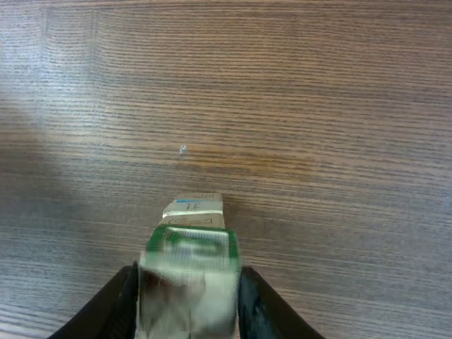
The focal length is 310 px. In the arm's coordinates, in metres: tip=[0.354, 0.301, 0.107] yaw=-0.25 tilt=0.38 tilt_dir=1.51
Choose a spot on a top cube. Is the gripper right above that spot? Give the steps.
Top cube: pixel (189, 259)
Going straight down, the gripper lands at: (187, 280)
Offset right in the image ≈ 0.000 m
Offset up in the image ≈ 0.007 m
Image right, in the arm's axes = (cos(yaw), sin(yaw)) = (cos(-0.25), sin(-0.25)) = (0.969, -0.247)
Image up, in the arm's axes = (-sin(yaw), cos(yaw)) = (0.247, 0.969)
Move = offset right × image right + offset up × image up = 0.000 × (0.969, -0.247) + 0.007 × (0.247, 0.969) = (0.002, 0.007) m
Goal = tip + move = (0.354, 0.301) + (0.002, 0.007) = (0.356, 0.308) m
Length of the move = √(0.002² + 0.007²) = 0.007 m
Lined up (within 0.02 m)? 0.007 < 0.02, so yes
